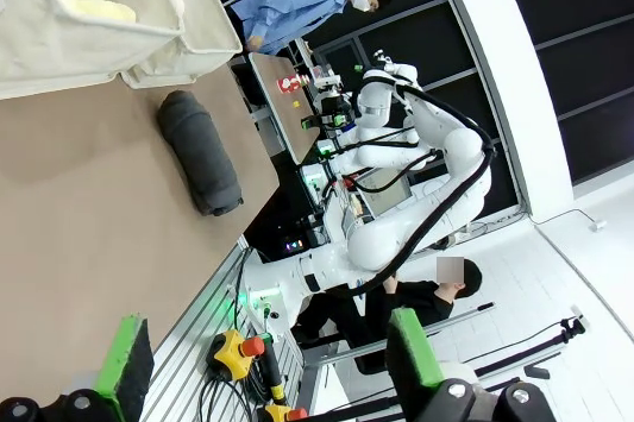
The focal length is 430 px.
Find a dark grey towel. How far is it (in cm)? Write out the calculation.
Position in the image: (186, 125)
Endpoints: (171, 93), (227, 212)
Size in the image = √((227 − 171)² + (212 − 93)²) = 132 px
Real size ≈ 21.4 cm
Depth = focal length × real size ÷ size in the image = 430 × 21.4 ÷ 132 = 69.7 cm
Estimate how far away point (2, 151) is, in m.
0.361
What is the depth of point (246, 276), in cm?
110.0
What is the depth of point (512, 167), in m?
3.840
